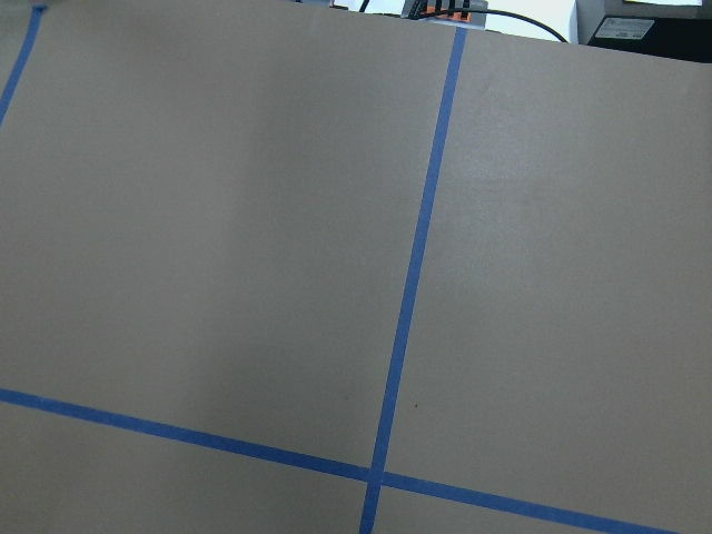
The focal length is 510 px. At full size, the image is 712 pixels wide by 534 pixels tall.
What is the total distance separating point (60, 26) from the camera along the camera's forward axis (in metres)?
0.491

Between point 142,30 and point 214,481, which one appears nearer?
point 214,481

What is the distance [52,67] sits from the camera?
0.480 metres

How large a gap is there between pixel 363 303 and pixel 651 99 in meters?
0.315

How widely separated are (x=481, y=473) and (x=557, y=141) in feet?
0.933

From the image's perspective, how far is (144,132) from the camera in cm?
46.1

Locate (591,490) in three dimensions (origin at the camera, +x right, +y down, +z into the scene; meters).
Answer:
(0.175, 0.168, 0.381)

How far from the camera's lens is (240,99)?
0.467 meters

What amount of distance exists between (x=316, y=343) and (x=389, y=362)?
0.199ft

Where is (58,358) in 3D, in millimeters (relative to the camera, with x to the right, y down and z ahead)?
(-241, 76, 415)

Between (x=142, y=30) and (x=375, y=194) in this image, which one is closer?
(x=375, y=194)

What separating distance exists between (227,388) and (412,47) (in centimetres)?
34.4

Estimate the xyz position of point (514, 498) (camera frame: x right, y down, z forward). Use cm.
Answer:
(11.8, 17.4, 38.2)

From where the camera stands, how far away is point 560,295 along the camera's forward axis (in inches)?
16.42

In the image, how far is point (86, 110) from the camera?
1.537 feet

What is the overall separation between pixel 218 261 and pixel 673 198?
0.388m

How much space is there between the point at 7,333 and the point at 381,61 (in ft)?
1.305

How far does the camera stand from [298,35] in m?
0.482

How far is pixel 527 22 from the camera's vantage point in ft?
1.850

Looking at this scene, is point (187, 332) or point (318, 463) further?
point (187, 332)

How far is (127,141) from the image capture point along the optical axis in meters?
0.460
